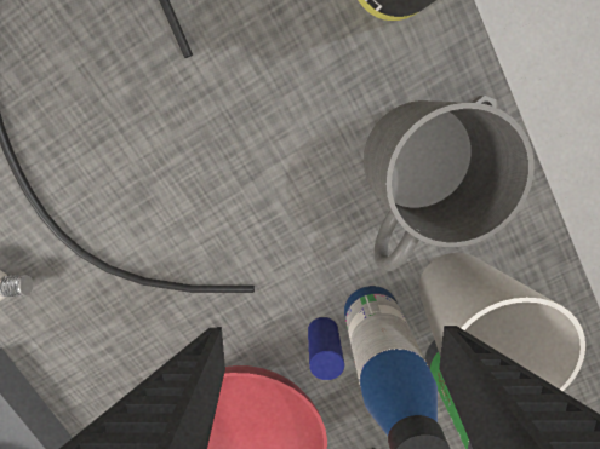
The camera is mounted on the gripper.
Depth of the cylinder at (x=325, y=349) from the viewer? Reply in plain English. It's roughly 0.30 metres from the lens.
Depth of the cup at (x=504, y=328) from the viewer? Reply in plain English. It's roughly 0.31 metres from the lens.
Depth of the surface at (x=80, y=329) from the viewer? Reply in plain English. It's roughly 0.35 metres from the lens.
Depth of the bulb at (x=5, y=286) from the viewer? Reply in plain English. It's roughly 0.31 metres from the lens.
